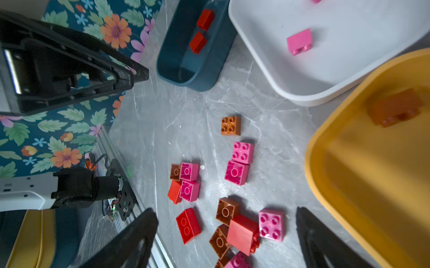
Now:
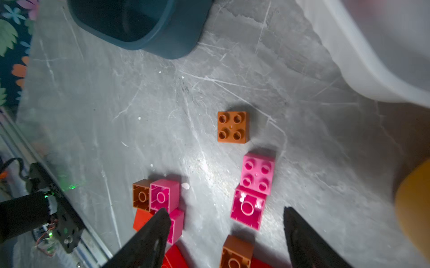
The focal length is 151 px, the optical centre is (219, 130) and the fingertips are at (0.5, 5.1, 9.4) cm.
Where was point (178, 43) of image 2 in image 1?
[205, 83]
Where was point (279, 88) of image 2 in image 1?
[256, 104]
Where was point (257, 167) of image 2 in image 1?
[240, 146]
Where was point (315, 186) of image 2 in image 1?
[276, 161]
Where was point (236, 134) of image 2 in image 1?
[230, 128]
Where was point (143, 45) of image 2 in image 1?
[187, 84]
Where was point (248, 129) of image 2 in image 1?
[239, 128]
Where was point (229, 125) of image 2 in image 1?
[227, 124]
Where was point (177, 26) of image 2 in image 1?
[205, 74]
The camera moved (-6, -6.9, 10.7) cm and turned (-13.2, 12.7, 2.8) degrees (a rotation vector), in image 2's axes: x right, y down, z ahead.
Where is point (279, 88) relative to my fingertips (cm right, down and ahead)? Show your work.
Same point in image 1: (256, 104)
Lens distortion: small
Corrected for the turn = (256, 104) rotated by (13.2, -12.7, -2.8) degrees = (221, 66)
Parallax in x = 221 − 279 = -58 px
Pixels from centre = 221 − 219 = 2 px
Depth = (focal length × move right − pixels from centre × move ahead) / parallax = (151 × (-6) − 2 × 10.7) / (-58) = (-906 − 21.4) / (-58) = -927.4 / (-58) = 16.0 cm
Right of the camera ≈ 6.2 cm
Down from the camera ≈ -4.1 cm
From the fingertips = (right, down, depth) − fingertips = (6.2, -4.1, 16.0) − (0.5, 5.1, 9.4) = (5.7, -9.2, 6.6) cm
Would closing now pinch that exact spot? no
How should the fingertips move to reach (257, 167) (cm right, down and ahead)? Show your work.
Same point in image 1: (240, 146)
Lens distortion: small
Corrected for the turn = (240, 146) rotated by (13.2, -12.7, -2.8) degrees = (206, 111)
Parallax in y = 111 − 167 = -56 px
Pixels from centre = 111 − 130 = -19 px
Depth = (focal length × move down − pixels from centre × move ahead) / parallax = (151 × (-6.9) − (-19) × 10.7) / (-56) = (-1041.9 − (-203.3)) / (-56) = -838.6 / (-56) = 15.0 cm
Right of the camera ≈ 3.7 cm
Down from the camera ≈ 3.4 cm
From the fingertips = (right, down, depth) − fingertips = (3.7, 3.4, 15.0) − (0.5, 5.1, 9.4) = (3.2, -1.7, 5.6) cm
Would closing now pinch that exact spot? no
